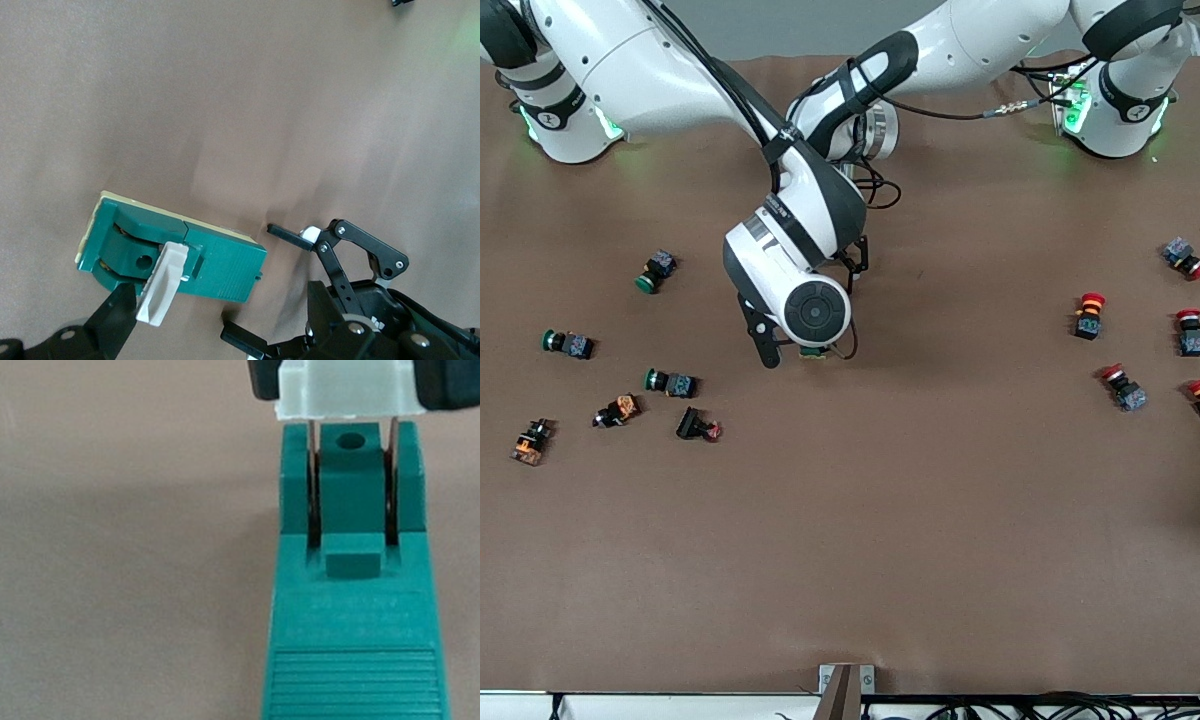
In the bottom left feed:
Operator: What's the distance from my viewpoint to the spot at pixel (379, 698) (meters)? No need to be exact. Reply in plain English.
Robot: The spot at pixel (379, 698) lies at roughly 0.14 meters from the camera.
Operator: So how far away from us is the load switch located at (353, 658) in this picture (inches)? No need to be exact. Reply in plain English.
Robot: The distance between the lens and the load switch located at (353, 658) is 6 inches.
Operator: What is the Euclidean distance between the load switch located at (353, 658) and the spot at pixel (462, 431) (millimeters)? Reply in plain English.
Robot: In the real scene, the load switch located at (353, 658) and the spot at pixel (462, 431) are separated by 153 millimeters, point to point.
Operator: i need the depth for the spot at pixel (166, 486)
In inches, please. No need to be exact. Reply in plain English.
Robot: The z-distance from the camera to the spot at pixel (166, 486) is 10 inches.
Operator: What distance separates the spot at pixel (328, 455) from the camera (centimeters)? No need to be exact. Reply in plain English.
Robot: In this image, the depth of the spot at pixel (328, 455) is roughly 18 centimeters.
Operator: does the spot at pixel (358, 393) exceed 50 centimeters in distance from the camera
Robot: no
